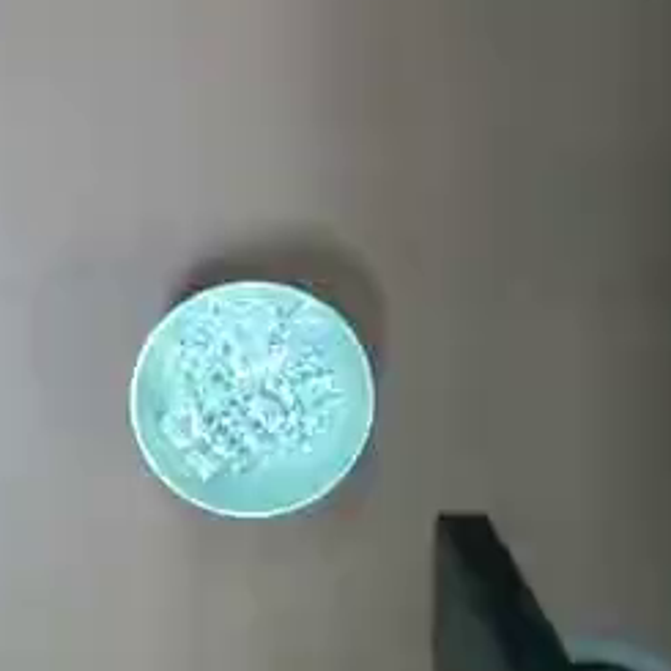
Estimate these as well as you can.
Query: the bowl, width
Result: 13.8 cm.
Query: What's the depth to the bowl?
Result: 61.2 cm.
